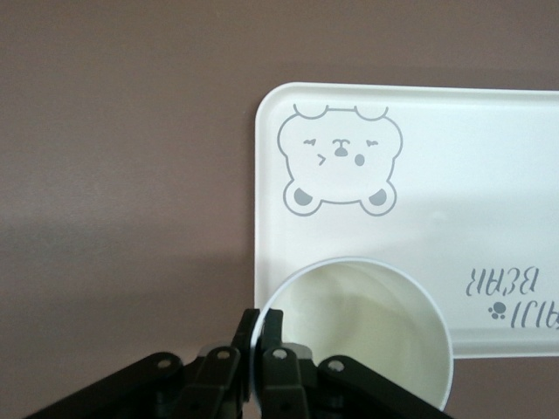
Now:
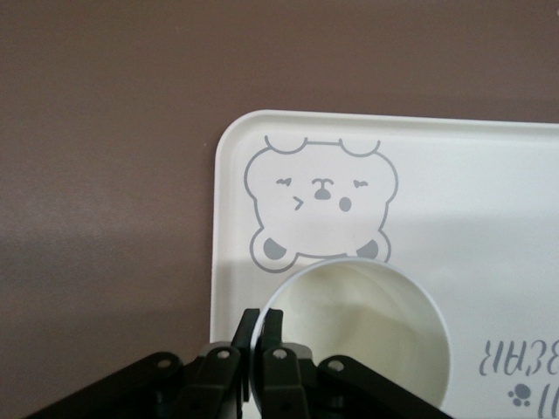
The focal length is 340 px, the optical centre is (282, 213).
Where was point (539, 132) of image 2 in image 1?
[520, 97]
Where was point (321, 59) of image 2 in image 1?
[339, 38]
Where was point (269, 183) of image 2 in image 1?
[297, 143]
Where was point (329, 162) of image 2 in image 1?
[346, 126]
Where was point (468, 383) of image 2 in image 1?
[457, 302]
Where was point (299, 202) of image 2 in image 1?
[322, 159]
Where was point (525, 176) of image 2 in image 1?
[508, 135]
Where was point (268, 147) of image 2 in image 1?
[296, 113]
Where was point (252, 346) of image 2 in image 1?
on the gripper
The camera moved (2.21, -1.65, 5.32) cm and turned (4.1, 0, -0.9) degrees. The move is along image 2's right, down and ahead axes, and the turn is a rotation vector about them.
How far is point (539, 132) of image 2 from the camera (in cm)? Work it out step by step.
Same point in image 1: (520, 97)
Lens distortion: small
Without the rotation = (520, 97) rotated by (-4.1, 0, 0.9) degrees = (517, 127)
Parallax in x = 517 - 539 = -22 px
Pixels from centre = 517 - 282 = 235 px
Depth = (focal length * move right - pixels from centre * move ahead) / parallax = (340 * 2.21 - 235 * 5.32) / (-22) = (751.4 - 1250.2) / (-22) = -498.8 / (-22) = 22.7 cm
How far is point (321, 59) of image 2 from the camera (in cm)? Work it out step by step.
Same point in image 1: (339, 38)
Lens distortion: small
Without the rotation = (339, 38) rotated by (-4.1, 0, 0.9) degrees = (340, 69)
Parallax in x = 340 - 321 = 19 px
Pixels from centre = 340 - 282 = 58 px
Depth = (focal length * move right - pixels from centre * move ahead) / parallax = (340 * 2.21 - 58 * 5.32) / 19 = (751.4 - 308.56) / 19 = 442.84 / 19 = 23.3 cm
